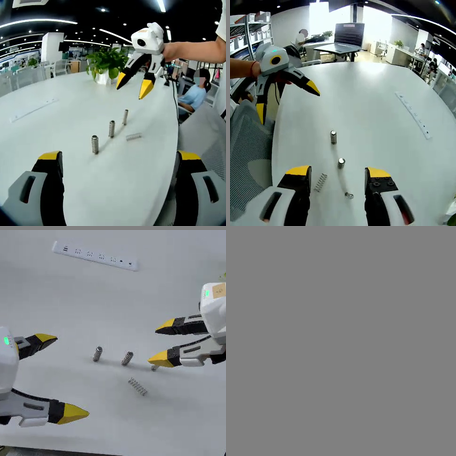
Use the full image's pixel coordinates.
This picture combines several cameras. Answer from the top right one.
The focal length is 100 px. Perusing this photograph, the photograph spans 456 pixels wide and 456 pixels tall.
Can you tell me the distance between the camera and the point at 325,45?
79.1 centimetres

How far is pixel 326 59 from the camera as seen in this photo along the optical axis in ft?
9.26

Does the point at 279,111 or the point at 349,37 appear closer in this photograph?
the point at 279,111

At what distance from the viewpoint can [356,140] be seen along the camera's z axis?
0.29 metres

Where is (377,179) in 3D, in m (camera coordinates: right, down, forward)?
(0.033, 0.060, 0.074)

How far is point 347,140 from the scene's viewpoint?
0.952 ft

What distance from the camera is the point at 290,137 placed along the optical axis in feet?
0.92

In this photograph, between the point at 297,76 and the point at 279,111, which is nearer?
the point at 297,76

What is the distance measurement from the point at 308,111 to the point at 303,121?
0.05m

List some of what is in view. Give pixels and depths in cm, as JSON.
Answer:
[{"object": "loose spring", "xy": [320, 182], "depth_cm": 20.1}]

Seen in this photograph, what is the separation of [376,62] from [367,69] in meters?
2.98

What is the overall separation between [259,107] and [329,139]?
214 millimetres

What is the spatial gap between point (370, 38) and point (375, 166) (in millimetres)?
4850

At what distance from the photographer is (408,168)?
0.750 feet

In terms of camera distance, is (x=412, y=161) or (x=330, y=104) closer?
(x=412, y=161)

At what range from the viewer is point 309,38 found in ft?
6.45

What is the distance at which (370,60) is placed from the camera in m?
3.02

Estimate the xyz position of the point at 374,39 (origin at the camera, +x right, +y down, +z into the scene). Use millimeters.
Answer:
(1459, -3268, 3374)
